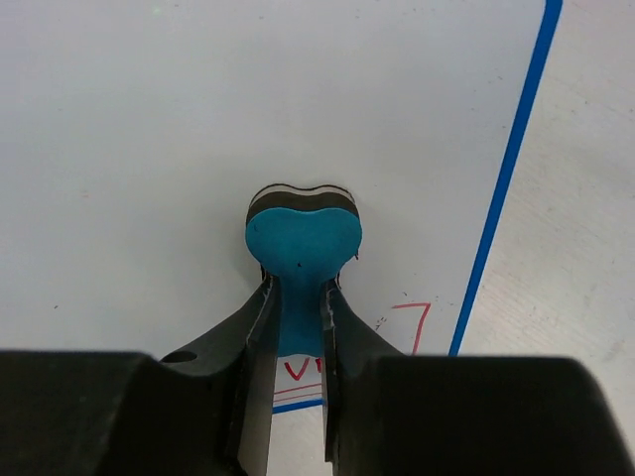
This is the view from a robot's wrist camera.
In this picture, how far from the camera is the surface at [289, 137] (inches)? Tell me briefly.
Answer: The range from the camera to the surface at [289, 137] is 10.4 in.
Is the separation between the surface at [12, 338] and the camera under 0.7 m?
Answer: Yes.
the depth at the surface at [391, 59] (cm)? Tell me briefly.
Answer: From the viewpoint of this photo, the surface at [391, 59] is 26.0 cm away.
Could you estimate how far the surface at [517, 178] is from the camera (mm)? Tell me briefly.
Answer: Relative to the camera, the surface at [517, 178] sits at a depth of 239 mm.
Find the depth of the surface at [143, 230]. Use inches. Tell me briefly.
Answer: The surface at [143, 230] is at a depth of 10.8 in.
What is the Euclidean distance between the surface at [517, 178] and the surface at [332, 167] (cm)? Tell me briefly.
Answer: Straight-line distance, the surface at [517, 178] to the surface at [332, 167]: 11.6 cm.
